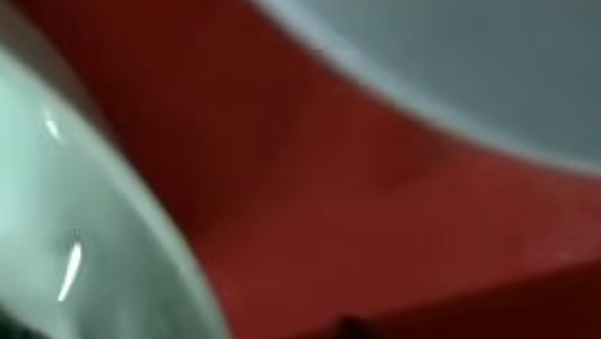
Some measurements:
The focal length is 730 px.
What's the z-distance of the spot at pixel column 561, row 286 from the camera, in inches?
roughly 5.3 in
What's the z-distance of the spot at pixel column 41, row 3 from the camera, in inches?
roughly 3.6 in
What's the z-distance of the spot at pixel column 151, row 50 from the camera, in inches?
roughly 3.8 in
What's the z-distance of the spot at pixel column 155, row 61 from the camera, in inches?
roughly 3.9 in
